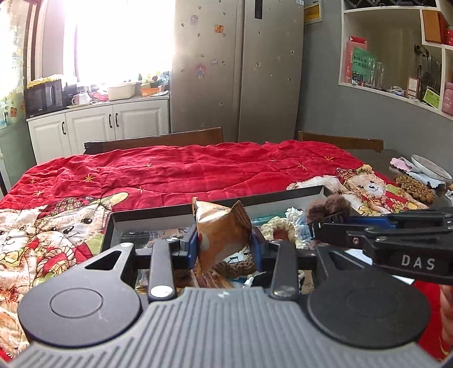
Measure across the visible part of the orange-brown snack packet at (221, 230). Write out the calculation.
True span ≈ 3.4 cm
Edge pixels: (198, 234), (251, 227)
Apparent span = √((251 - 198)² + (234 - 227)²) = 53 px
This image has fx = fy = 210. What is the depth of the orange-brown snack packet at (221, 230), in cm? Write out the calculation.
Depth = focal length × true span / apparent span = 210 × 3.4 / 53 = 13.5 cm
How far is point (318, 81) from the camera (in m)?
1.246
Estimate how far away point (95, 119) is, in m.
1.402
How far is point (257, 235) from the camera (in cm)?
12.3
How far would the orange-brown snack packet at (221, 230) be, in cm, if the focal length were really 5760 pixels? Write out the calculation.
Depth = focal length × true span / apparent span = 5760 × 3.4 / 53 = 369.5 cm
